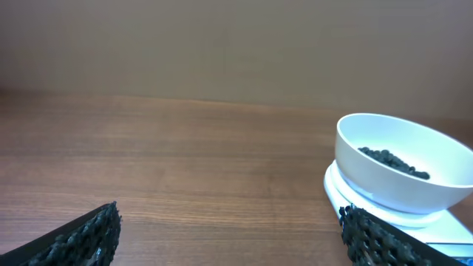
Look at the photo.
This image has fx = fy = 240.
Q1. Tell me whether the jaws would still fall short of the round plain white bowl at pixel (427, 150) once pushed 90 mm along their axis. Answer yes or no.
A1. yes

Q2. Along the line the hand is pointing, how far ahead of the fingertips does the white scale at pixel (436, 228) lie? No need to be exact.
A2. Around 14 cm forward.

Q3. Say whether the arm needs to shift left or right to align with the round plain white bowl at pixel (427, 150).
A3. Pretty sure it's right.

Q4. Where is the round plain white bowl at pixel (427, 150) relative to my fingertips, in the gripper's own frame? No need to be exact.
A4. The gripper should go 28 cm right, 10 cm down and 23 cm forward.

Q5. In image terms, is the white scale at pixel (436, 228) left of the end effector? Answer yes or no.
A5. no

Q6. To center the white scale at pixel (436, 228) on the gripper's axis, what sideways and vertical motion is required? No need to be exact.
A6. In the gripper frame, pointing the fingers straight at the white scale at pixel (436, 228) calls for a shift of 24 cm right and 16 cm down.

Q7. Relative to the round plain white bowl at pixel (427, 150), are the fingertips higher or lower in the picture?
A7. In the picture, the fingertips appear lower than the round plain white bowl at pixel (427, 150).

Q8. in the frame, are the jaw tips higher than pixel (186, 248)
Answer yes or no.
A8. Yes.

